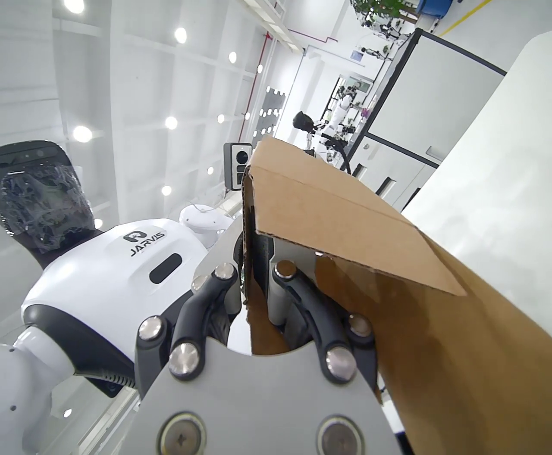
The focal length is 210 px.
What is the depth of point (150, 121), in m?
3.713
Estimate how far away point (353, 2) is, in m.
3.355
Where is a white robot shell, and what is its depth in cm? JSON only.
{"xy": [102, 282], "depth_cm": 28.9}
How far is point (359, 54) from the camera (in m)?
5.610
